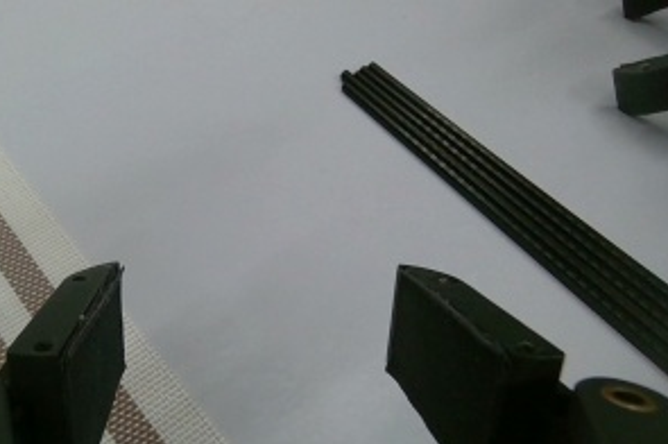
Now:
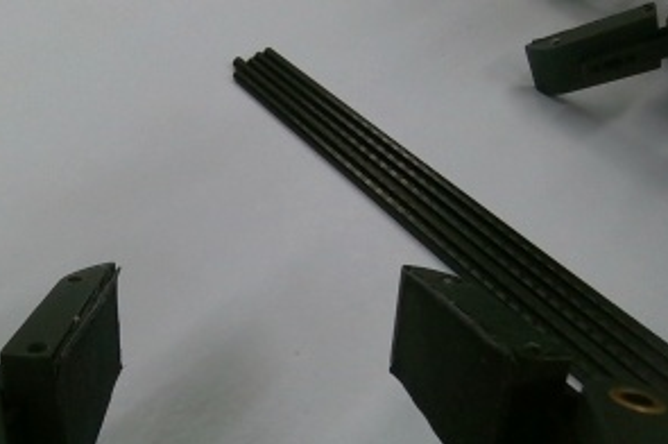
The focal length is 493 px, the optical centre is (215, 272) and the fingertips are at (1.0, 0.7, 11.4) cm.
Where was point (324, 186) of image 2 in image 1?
[420, 184]
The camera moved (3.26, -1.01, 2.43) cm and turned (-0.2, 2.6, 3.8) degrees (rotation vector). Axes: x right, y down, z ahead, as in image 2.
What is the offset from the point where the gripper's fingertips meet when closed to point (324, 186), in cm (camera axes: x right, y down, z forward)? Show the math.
Match in image 1: (420, 184)
Lens distortion: small
Corrected for the turn = (420, 184) rotated by (0.2, -2.6, -3.8) degrees = (388, 171)
Disparity in x = 388 - 324 = 64 px
Pixels from centre = 388 - 215 = 173 px
Depth = (focal length * move right - pixels from centre * move ahead) / disparity = (493 * 3.26 - 173 * 2.43) / 64 = (1607.18 - 420.39) / 64 = 1186.79 / 64 = 18.5 cm
Right of the camera = (x - centre x) * depth / focal length = (324 - 215) * 18.5 / 493 = 4.1 cm
Down from the camera = (y - centre y) * depth / focal length = (186 - 272) * 18.5 / 493 = -3.2 cm
From the fingertips = (right, down, depth) - fingertips = (4.1, -3.2, 18.5) - (1.0, 0.7, 11.4) = (3.1, -3.9, 7.1) cm
If I closed now, would that point be between the fingertips? no
